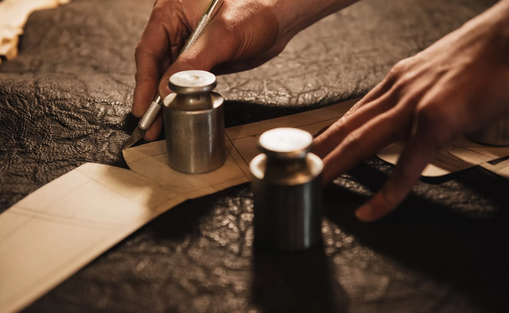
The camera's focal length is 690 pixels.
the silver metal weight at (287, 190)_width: 37 mm
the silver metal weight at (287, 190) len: 68 mm
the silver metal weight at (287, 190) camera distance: 376 mm
